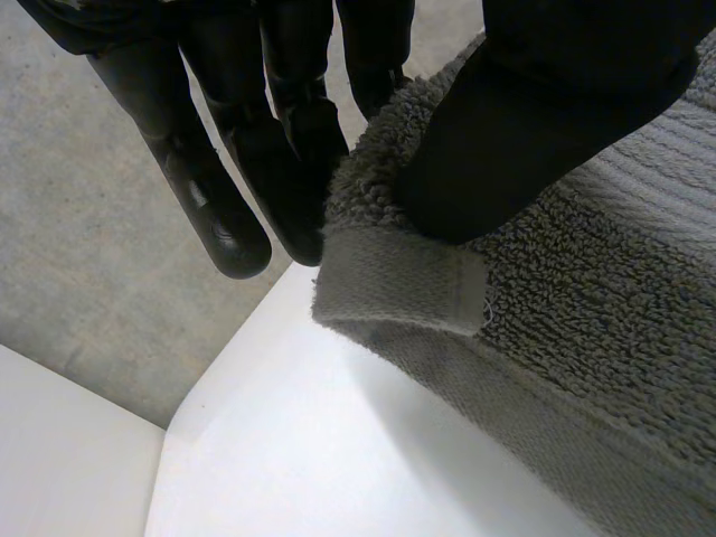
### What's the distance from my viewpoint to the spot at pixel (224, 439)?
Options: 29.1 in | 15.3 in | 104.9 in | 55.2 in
15.3 in

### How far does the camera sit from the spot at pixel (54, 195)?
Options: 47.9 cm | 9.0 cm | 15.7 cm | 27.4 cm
47.9 cm

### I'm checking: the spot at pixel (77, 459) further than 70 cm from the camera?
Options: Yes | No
No

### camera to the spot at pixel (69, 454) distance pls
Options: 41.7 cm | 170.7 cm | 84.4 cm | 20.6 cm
41.7 cm

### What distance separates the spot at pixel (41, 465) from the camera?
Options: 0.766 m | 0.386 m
0.386 m

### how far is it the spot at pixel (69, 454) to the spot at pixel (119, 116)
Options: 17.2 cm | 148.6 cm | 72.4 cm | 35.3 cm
35.3 cm

